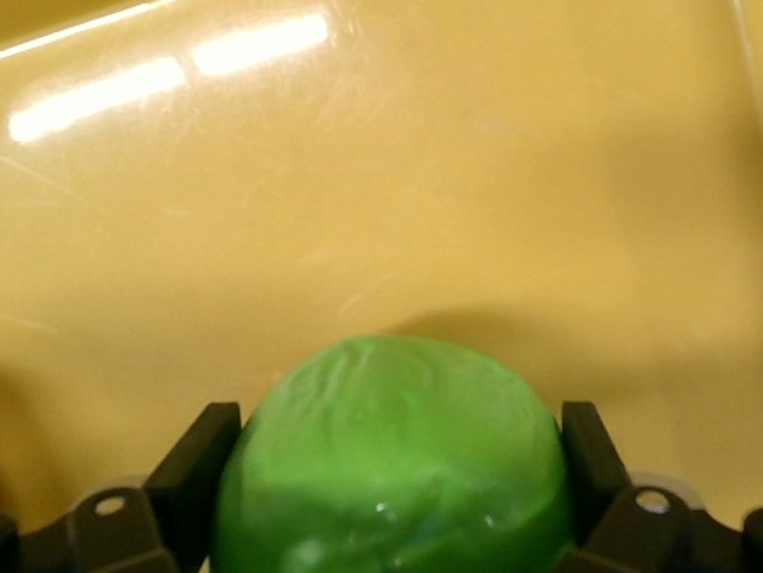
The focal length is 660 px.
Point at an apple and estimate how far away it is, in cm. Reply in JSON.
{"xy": [393, 471], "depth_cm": 10.8}
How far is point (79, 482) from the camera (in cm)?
19.7
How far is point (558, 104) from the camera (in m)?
0.167
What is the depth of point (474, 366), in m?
0.133
